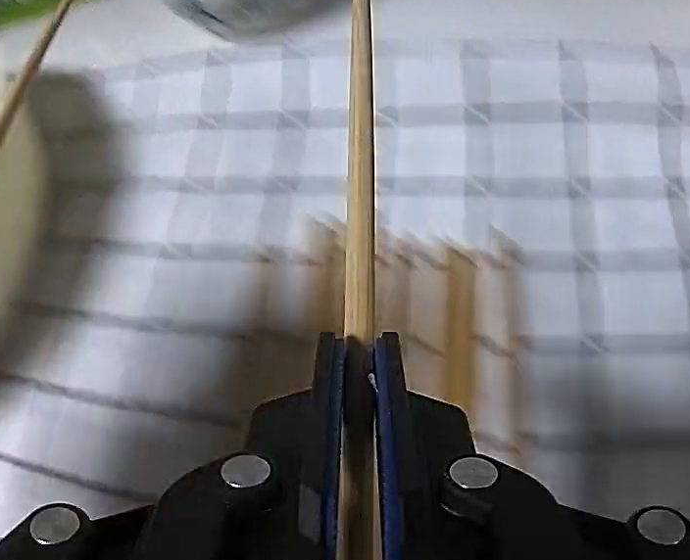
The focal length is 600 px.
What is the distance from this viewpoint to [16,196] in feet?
0.88

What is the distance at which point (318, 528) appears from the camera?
71 millimetres

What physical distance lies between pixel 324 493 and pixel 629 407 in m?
0.17

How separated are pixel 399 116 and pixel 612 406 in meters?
0.17

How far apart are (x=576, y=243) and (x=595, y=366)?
57 millimetres

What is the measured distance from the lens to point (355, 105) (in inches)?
6.25

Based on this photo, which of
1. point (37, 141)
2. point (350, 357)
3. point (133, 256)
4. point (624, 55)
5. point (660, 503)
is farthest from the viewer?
point (37, 141)

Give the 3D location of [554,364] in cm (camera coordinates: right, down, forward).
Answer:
(8.1, 3.4, 22.4)

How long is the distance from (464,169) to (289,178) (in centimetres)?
8.5

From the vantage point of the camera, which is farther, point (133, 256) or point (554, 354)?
point (133, 256)

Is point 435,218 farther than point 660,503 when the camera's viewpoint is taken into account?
Yes

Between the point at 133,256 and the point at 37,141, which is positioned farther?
the point at 37,141

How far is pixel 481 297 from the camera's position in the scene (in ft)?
0.80

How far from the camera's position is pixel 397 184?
0.28m

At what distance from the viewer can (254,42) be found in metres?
0.36

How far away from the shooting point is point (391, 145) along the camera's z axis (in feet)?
0.95

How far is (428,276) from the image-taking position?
0.25 m

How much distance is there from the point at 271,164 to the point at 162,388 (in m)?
0.12

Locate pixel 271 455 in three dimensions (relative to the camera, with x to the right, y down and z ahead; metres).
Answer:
(-0.010, 0.025, 0.083)

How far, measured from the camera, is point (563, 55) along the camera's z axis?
0.854ft

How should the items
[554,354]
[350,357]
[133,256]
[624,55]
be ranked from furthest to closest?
[133,256] > [624,55] > [554,354] > [350,357]

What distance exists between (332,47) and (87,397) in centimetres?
21.2

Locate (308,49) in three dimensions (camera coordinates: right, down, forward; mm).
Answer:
(-20, -121, 300)
